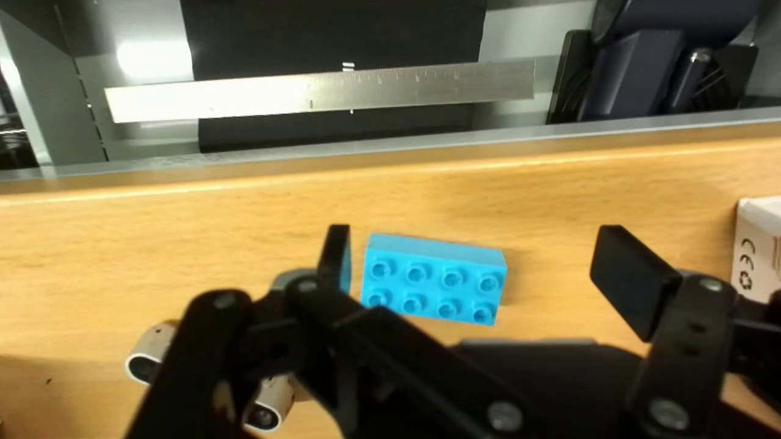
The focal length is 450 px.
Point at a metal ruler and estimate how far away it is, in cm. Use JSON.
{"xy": [323, 91], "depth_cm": 30.7}
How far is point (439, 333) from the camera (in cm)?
23.5
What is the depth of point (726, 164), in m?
0.194
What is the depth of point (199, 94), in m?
0.317
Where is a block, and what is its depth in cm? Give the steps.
Pixel: (433, 281)
Endpoints: (363, 269), (503, 290)
Span in the image = sqrt((503 - 363)^2 + (290 - 269)^2) = 142 px
True span: about 6.5 cm
Distance from the camera = focal length * true span / span in the image = 450 * 6.5 / 142 = 20.6 cm
